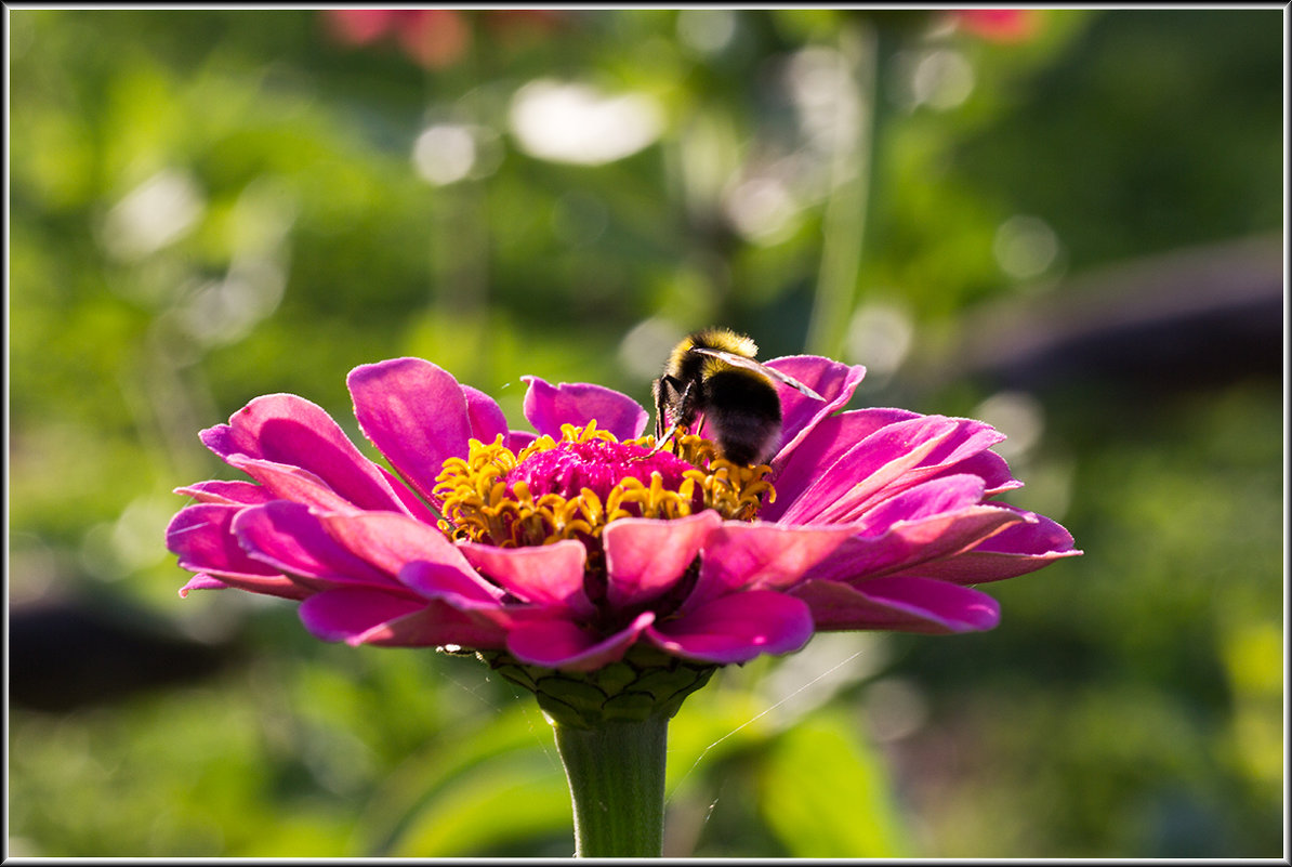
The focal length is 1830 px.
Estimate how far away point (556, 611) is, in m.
0.157
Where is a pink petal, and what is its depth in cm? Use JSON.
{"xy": [913, 542], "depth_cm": 15.4}
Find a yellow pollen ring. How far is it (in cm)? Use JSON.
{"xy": [587, 509], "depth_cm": 17.6}
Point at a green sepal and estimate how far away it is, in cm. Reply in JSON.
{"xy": [608, 685], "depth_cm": 16.3}
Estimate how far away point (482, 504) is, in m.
0.183
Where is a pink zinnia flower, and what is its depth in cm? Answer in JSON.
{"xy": [606, 524], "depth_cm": 16.9}
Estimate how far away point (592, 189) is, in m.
0.365
